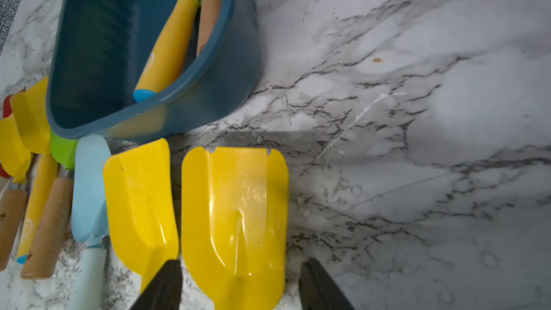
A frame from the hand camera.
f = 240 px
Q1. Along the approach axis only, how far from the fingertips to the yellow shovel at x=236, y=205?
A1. about 4.7 centimeters

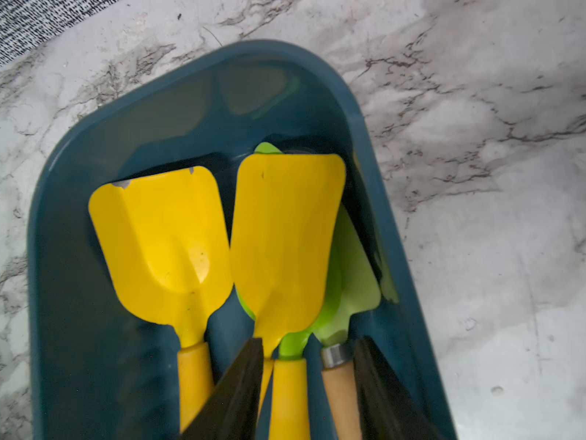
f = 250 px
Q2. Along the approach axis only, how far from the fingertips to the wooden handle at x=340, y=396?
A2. about 0.6 centimeters

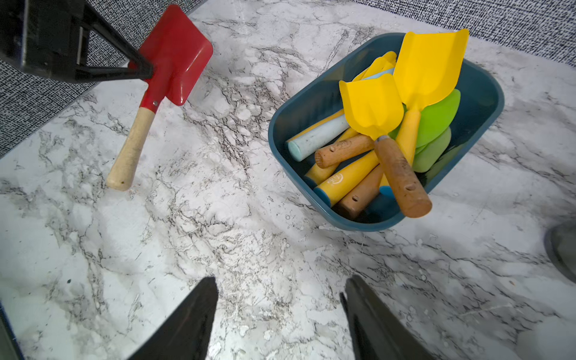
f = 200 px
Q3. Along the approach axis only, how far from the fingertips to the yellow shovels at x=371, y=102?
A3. about 20.2 centimeters

